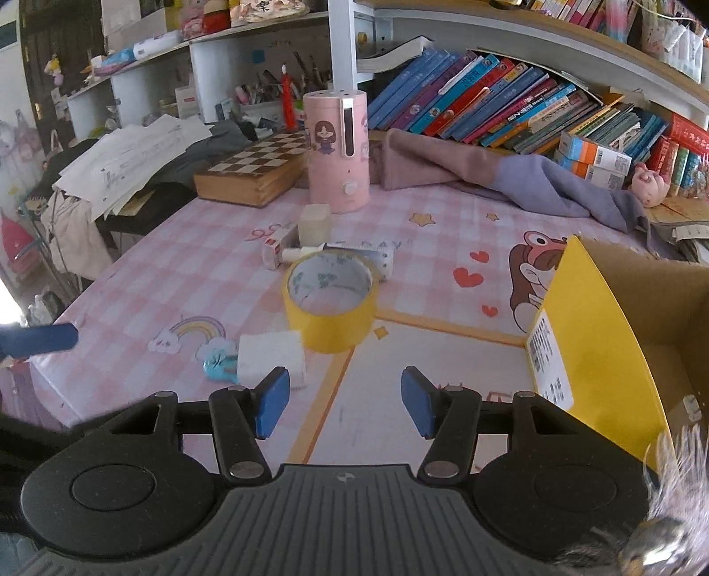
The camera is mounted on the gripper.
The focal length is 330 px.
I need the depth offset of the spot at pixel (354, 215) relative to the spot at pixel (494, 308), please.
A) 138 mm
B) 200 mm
A
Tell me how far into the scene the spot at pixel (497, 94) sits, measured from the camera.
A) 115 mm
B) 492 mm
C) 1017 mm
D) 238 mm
B
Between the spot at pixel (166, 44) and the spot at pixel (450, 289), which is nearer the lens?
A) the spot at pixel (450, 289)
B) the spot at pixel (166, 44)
A
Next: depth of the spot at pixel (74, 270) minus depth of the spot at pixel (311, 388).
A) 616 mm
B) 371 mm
B
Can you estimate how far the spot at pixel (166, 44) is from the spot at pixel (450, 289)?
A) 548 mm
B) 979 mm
B
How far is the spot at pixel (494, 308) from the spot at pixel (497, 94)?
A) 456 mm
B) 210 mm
A
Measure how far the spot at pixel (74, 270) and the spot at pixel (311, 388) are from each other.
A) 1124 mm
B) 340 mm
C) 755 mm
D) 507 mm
C
